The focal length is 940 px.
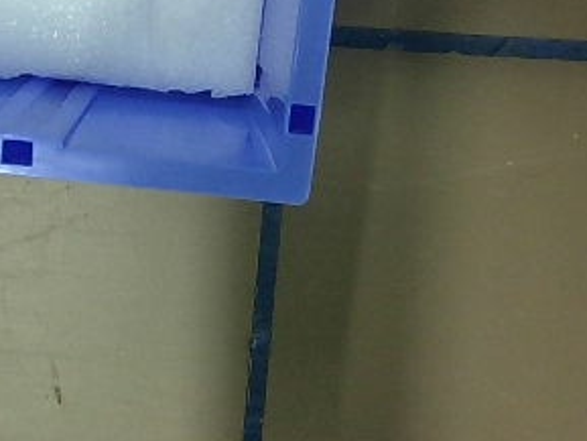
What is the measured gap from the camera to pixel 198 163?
12.62 inches

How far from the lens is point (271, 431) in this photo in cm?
50.2

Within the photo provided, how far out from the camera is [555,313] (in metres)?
0.503

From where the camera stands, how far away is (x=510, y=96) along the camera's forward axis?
0.469m

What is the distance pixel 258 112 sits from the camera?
1.335 feet

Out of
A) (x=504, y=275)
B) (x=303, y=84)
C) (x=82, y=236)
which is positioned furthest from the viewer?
(x=504, y=275)

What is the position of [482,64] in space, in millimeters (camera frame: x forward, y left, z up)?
(462, -90, 76)

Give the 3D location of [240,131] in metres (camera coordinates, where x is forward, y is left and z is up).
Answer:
(0.382, 0.021, 0.036)

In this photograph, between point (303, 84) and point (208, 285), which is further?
point (208, 285)

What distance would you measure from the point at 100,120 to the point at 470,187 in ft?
0.658

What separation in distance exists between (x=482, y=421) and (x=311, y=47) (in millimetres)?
274

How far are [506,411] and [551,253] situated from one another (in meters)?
0.088

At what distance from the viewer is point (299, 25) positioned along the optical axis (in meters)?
0.312

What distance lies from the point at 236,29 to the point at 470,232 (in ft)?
0.530

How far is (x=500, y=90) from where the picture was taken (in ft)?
1.532

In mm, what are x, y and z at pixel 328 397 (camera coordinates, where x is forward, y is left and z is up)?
(500, -17, -91)

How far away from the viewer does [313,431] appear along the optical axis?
0.505 metres

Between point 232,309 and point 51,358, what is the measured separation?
3.77 inches

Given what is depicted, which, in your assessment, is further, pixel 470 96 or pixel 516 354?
pixel 516 354

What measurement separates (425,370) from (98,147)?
247 mm

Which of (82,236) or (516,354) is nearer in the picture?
(82,236)

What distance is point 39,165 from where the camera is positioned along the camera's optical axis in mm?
311

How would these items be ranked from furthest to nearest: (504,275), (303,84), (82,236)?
1. (504,275)
2. (82,236)
3. (303,84)
